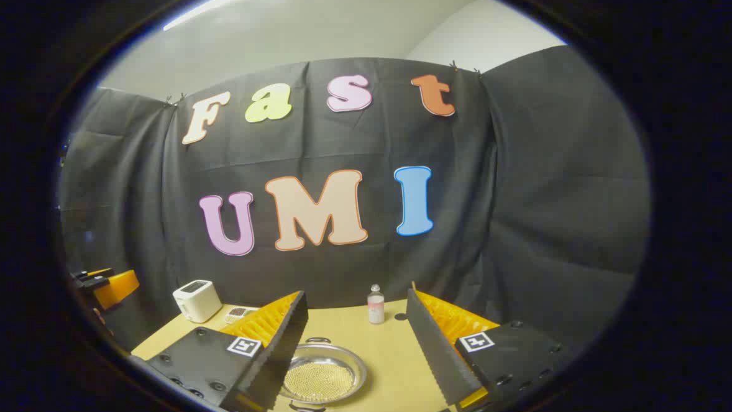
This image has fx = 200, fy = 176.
From the lens, the toaster near x=197, y=299 is about forty-nine centimetres away.
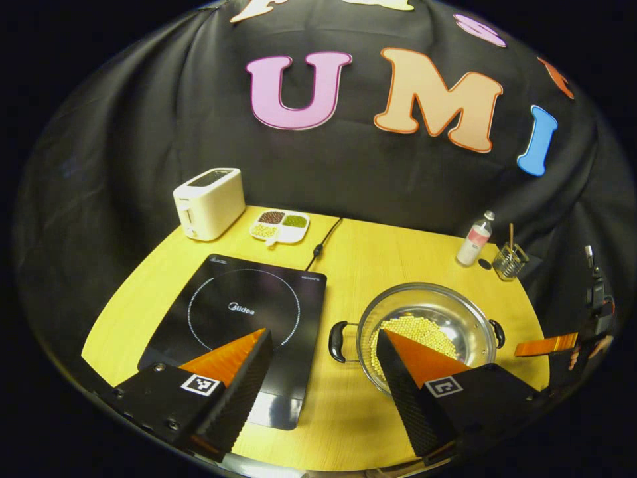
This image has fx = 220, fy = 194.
From the lens, the bottle near x=474, y=238 is about forty-four centimetres away.
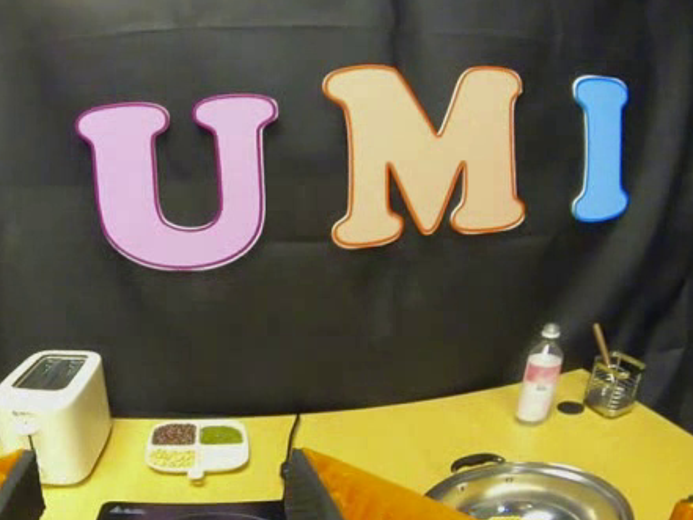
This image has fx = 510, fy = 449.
From the lens, point x=44, y=296 is about sixty-seven centimetres away.
